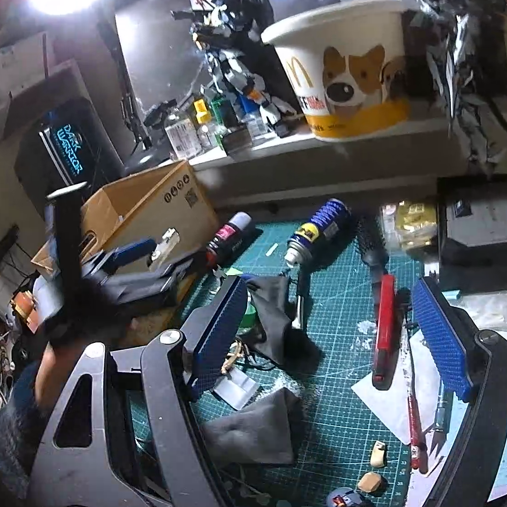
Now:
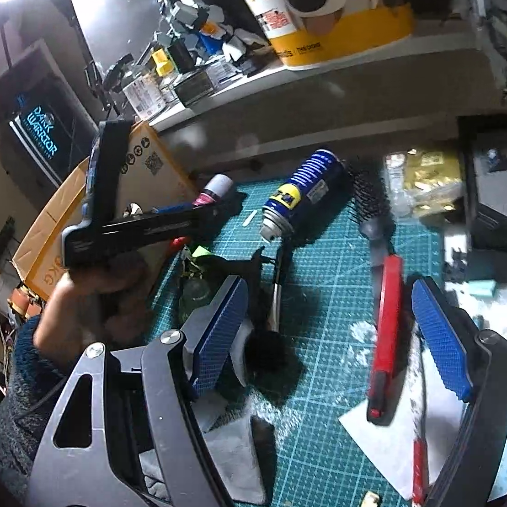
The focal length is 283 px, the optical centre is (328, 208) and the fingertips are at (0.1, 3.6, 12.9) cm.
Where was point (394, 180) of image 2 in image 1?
[388, 224]
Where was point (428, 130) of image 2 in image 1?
[414, 187]
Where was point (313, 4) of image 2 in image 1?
[344, 97]
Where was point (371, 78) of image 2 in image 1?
[375, 148]
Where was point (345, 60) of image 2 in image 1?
[361, 138]
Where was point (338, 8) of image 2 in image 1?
[359, 102]
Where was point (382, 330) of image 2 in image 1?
[381, 323]
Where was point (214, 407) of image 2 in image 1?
[247, 388]
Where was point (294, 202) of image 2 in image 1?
[314, 237]
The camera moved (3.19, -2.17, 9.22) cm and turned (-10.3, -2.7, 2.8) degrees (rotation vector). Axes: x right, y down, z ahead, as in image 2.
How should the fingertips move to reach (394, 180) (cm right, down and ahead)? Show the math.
Same point in image 1: (388, 224)
Lens distortion: too large to triangulate
Depth ≈ 26.9 cm
Right of the camera ≈ 6.5 cm
Down from the camera ≈ -2.7 cm
Offset = (right, down, depth) - fingertips = (6.5, -2.7, 26.9) - (0.1, 3.6, 12.9) = (6.4, -6.3, 14.0) cm
Between the fingers? no
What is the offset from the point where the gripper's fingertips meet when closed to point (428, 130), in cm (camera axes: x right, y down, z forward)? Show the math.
Same point in image 1: (414, 187)
Lens distortion: small
Corrected for the turn = (414, 187) rotated by (10.3, 2.7, -2.8) degrees = (429, 129)
Parallax in x = 429 - 428 = 1 px, too small to triangulate
Depth ≈ 31.1 cm
Right of the camera ≈ 11.9 cm
Down from the camera ≈ -9.2 cm
Offset = (right, down, depth) - fingertips = (11.9, -9.2, 31.1) - (0.1, 3.6, 12.9) = (11.8, -12.8, 18.2) cm
Between the fingers? no
